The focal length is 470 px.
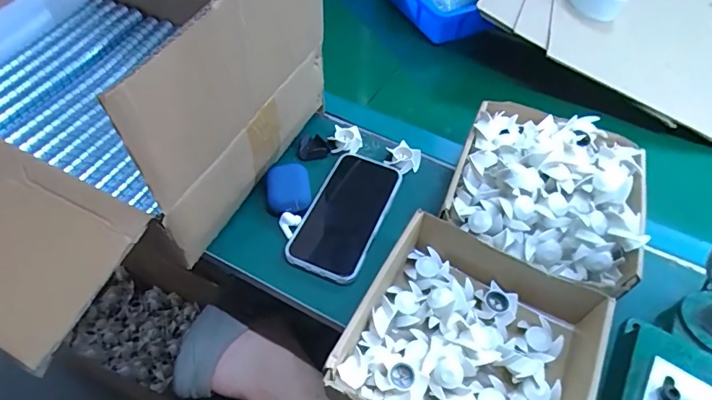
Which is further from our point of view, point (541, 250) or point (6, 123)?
point (6, 123)

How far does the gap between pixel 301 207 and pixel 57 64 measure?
363 millimetres

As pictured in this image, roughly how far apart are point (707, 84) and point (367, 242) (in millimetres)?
650

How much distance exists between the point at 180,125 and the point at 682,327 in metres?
0.50

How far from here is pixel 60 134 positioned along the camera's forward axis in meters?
0.52

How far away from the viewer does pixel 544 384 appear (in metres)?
0.41

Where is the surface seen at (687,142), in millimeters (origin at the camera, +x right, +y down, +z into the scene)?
(475, -82, 672)

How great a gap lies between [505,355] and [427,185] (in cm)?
24.6

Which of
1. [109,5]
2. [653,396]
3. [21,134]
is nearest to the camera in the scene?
[653,396]

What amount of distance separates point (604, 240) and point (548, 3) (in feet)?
1.52

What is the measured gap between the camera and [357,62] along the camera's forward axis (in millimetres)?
1311

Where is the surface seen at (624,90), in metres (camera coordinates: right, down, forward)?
(0.391, -0.160, 0.683)

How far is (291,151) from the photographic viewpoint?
23.48 inches

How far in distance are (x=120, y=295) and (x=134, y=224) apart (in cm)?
86.4

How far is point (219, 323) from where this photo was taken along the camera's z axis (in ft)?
1.87

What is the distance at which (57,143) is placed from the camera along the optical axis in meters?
0.52

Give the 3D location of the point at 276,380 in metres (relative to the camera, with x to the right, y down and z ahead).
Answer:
(-0.092, 0.208, 0.538)

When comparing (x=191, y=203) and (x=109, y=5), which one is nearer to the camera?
(x=191, y=203)

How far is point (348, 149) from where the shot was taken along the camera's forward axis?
1.978 ft

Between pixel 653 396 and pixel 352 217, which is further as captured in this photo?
pixel 352 217

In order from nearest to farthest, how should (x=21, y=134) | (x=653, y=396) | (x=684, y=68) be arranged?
(x=653, y=396)
(x=21, y=134)
(x=684, y=68)

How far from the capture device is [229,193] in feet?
1.60

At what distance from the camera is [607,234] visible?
0.46 m
